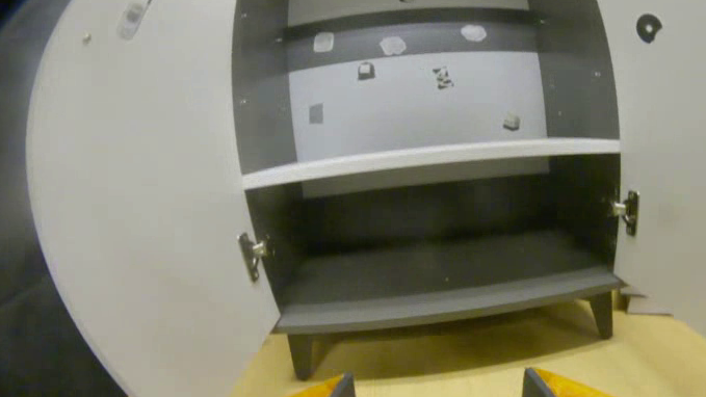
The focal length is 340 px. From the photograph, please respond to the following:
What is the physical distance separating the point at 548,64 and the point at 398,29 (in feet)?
0.94

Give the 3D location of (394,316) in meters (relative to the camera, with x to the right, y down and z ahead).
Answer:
(0.042, 0.147, 0.344)

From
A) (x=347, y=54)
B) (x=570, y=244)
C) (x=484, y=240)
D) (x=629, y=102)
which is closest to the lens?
(x=629, y=102)

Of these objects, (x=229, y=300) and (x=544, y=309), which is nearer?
(x=229, y=300)

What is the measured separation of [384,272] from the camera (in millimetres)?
461

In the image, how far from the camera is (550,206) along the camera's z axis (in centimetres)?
51.2

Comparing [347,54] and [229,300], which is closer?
[229,300]

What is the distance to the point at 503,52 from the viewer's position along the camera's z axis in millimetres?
534

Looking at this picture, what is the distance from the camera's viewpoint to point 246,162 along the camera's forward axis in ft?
1.37

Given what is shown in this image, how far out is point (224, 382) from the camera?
24.8 cm

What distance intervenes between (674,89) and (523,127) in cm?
38.3

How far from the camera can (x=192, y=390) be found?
0.676ft

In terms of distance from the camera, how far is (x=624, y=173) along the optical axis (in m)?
0.29

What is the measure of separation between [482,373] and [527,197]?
353 millimetres

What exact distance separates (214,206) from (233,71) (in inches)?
7.84

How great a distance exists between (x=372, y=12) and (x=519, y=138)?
40.2 centimetres

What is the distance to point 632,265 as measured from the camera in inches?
10.54

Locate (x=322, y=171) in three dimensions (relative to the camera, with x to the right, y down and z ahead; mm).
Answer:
(-31, -31, 336)

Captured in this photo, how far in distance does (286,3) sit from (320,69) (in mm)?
192

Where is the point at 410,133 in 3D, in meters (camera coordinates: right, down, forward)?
(0.101, -0.137, 0.599)

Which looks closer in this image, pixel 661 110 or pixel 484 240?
pixel 661 110

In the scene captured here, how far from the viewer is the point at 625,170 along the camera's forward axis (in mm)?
284

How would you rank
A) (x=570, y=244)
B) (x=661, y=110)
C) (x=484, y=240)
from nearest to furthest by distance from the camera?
(x=661, y=110) → (x=570, y=244) → (x=484, y=240)
